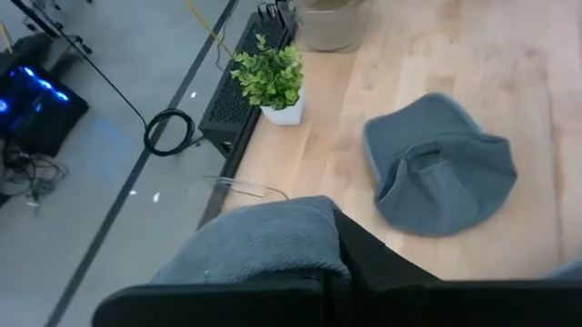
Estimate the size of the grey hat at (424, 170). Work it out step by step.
Real span ≈ 17.8 cm
Edges: (375, 193), (501, 137)
Apparent span = √((501 - 375)² + (193 - 137)²) = 138 px
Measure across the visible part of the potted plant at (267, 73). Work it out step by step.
Real span ≈ 12.4 cm
Edges: (267, 46), (267, 118)
Apparent span = 118 - 46 = 72 px
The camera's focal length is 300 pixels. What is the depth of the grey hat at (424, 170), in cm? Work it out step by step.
Distance = focal length · real span / apparent span = 300 · 17.8 / 138 = 38.7 cm
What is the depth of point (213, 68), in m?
2.066
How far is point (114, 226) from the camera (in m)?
1.617
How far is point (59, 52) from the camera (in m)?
2.415
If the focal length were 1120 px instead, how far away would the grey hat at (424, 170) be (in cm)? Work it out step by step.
Distance = focal length · real span / apparent span = 1120 · 17.8 / 138 = 144.5 cm
